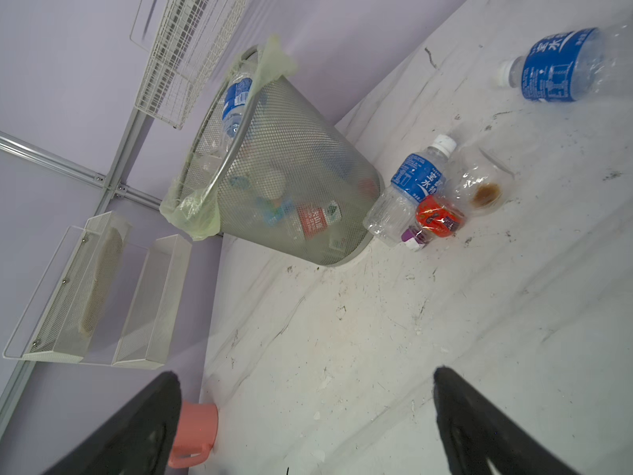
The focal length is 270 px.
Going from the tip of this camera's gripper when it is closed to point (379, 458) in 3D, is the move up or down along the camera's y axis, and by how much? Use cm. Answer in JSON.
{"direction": "down", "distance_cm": 21.2}

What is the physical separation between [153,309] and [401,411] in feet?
2.354

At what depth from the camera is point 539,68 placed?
0.301 meters

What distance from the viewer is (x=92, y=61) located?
0.536m

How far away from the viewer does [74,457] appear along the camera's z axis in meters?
0.059

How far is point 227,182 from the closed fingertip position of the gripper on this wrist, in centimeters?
25.1

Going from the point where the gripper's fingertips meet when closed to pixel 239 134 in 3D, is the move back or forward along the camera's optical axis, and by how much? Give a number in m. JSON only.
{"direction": "forward", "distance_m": 0.183}

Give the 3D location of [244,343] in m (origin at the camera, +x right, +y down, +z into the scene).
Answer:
(-0.181, 0.246, 0.663)

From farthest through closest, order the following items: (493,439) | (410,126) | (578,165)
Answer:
(410,126) > (578,165) > (493,439)

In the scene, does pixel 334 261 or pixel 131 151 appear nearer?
pixel 334 261

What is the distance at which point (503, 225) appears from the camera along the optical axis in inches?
13.05

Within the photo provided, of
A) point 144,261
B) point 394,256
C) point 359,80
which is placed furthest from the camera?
point 144,261

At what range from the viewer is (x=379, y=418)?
0.365 meters

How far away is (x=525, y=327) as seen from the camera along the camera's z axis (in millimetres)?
287

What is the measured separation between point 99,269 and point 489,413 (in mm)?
773

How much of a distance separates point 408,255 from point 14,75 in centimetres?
89.4

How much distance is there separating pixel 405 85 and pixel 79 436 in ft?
3.282

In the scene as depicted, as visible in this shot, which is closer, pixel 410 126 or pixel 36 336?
pixel 410 126

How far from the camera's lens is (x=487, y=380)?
296mm

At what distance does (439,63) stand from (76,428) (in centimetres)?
104.1

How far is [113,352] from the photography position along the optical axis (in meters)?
0.676

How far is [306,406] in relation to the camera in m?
0.460

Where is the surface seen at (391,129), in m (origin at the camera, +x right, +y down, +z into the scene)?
(0.144, -0.197, 0.523)

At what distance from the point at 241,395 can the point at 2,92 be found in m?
0.854

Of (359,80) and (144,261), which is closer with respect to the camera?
(359,80)

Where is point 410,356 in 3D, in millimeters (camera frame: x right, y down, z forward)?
(122, 146, 362)

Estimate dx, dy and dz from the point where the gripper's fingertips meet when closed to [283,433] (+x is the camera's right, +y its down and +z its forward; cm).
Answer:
(-5.4, 27.5, 38.3)
